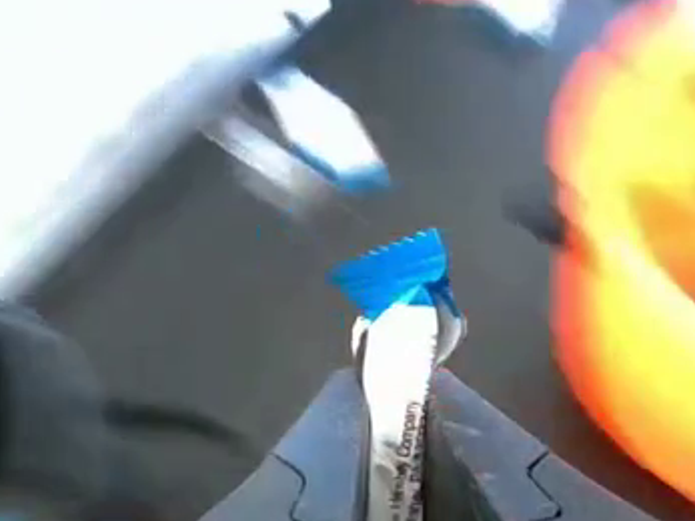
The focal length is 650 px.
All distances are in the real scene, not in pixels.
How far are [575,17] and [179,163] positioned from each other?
0.31 meters

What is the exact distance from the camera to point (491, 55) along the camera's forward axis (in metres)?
0.49

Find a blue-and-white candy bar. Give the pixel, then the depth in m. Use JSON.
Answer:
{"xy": [397, 355], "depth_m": 0.093}

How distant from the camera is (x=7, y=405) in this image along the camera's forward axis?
23.2cm

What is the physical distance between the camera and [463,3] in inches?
21.04

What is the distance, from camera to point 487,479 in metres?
0.07

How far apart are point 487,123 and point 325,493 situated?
0.41 m

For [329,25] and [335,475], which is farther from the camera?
[329,25]

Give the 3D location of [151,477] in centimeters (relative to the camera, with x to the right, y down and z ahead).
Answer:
(-9.8, 10.8, 31.2)

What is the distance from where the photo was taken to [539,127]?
1.414 feet

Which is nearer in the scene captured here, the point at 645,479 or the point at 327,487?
the point at 327,487

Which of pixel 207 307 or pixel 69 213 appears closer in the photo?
pixel 207 307

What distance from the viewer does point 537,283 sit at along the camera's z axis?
0.35m

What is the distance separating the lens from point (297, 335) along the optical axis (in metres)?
0.35

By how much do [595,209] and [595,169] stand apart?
17 millimetres

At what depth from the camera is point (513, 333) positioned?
0.34 m

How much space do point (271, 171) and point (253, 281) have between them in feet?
0.31

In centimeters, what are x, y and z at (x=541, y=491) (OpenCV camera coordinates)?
(1.9, 2.3, 6.6)
